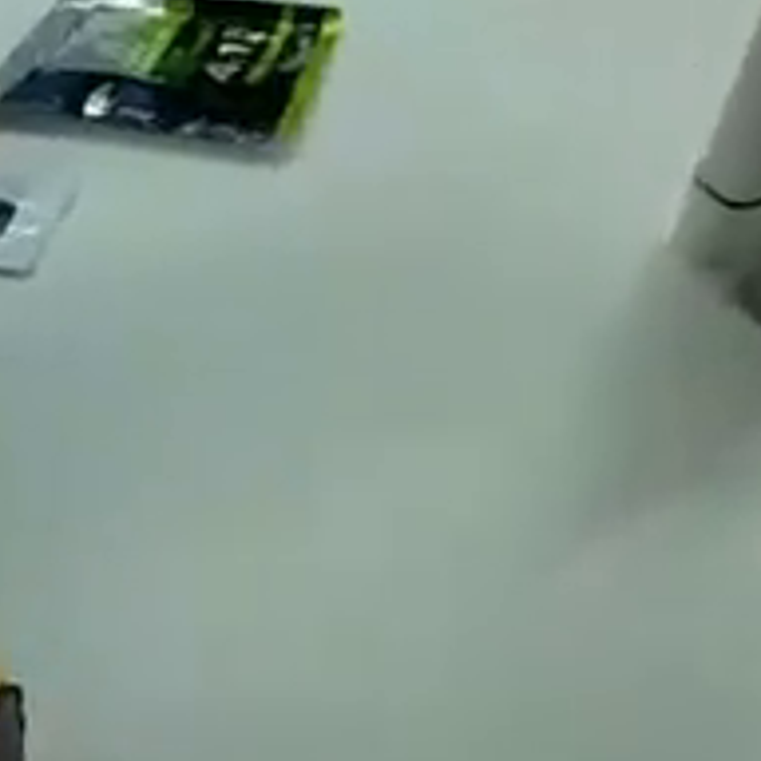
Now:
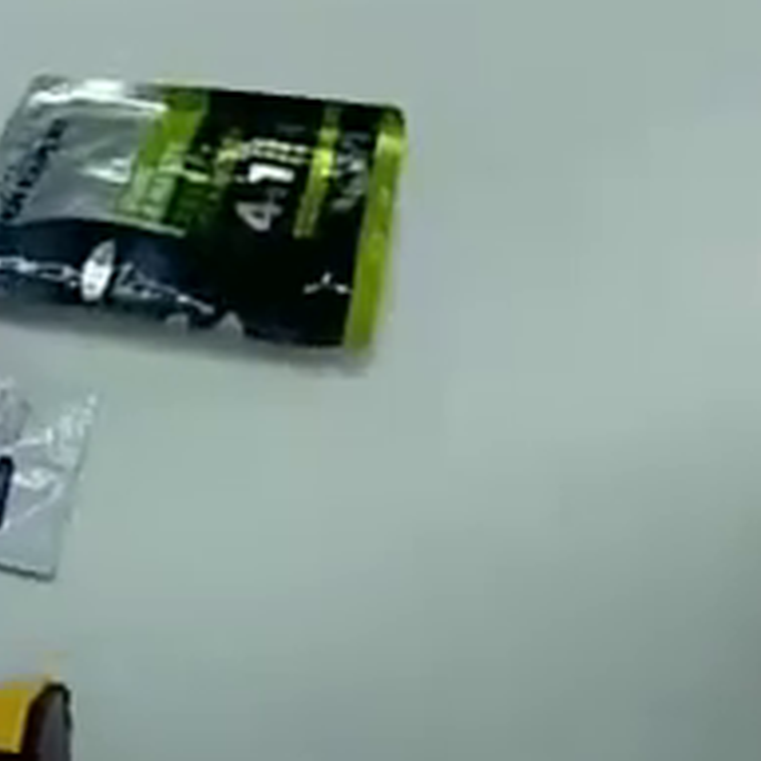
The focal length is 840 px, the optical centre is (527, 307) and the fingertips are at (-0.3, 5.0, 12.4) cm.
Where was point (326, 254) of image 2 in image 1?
[269, 93]
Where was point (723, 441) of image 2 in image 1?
[570, 231]
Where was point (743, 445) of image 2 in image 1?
[594, 239]
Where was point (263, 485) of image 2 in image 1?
[200, 224]
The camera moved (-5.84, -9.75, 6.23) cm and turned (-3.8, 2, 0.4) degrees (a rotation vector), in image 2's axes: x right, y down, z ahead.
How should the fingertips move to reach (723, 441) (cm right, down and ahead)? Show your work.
Same point in image 1: (570, 231)
Lens distortion: small
With the camera's turn undone = (570, 231) rotated by (3.8, -2, -0.4) degrees = (540, 174)
Shift in y = 174 - 441 = -267 px
Pixels from centre = 174 - 307 = -133 px
Depth = (focal length × move down - pixels from centre × move ahead) / shift = (840 × (-9.75) - (-133) × 6.23) / (-267) = (-8190 - (-828.59)) / (-267) = -7361.41 / (-267) = 27.6 cm
Right of the camera ≈ 6.6 cm
Down from the camera ≈ 4.5 cm
From the fingertips = (right, down, depth) - fingertips = (6.6, 4.5, 27.6) - (-0.3, 5.0, 12.4) = (6.9, -0.5, 15.2) cm
If I closed now, would that point be between the fingertips? no
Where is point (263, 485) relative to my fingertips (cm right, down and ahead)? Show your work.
Same point in image 1: (200, 224)
Lens distortion: noticeable, but triangulation still works here
With the camera's turn undone = (200, 224) rotated by (3.8, -2, -0.4) degrees = (162, 168)
Shift in y = 168 - 485 = -317 px
Pixels from centre = 168 - 307 = -139 px
Depth = (focal length × move down - pixels from centre × move ahead) / shift = (840 × (-9.75) - (-139) × 6.23) / (-317) = (-8190 - (-865.97)) / (-317) = -7324.03 / (-317) = 23.1 cm
Right of the camera ≈ -7.6 cm
Down from the camera ≈ 5.2 cm
From the fingertips = (right, down, depth) - fingertips = (-7.6, 5.2, 23.1) - (-0.3, 5.0, 12.4) = (-7.3, 0.2, 10.7) cm
If I closed now, would that point be between the fingertips? no
